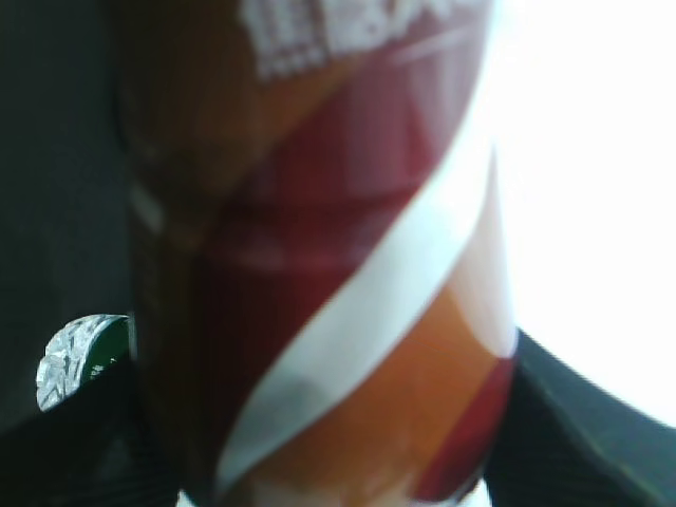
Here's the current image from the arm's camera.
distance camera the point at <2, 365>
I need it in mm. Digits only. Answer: 178
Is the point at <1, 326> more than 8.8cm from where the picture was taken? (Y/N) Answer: Y
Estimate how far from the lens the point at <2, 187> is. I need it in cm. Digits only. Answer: 17.4
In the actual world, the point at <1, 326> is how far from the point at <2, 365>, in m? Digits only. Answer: 0.014
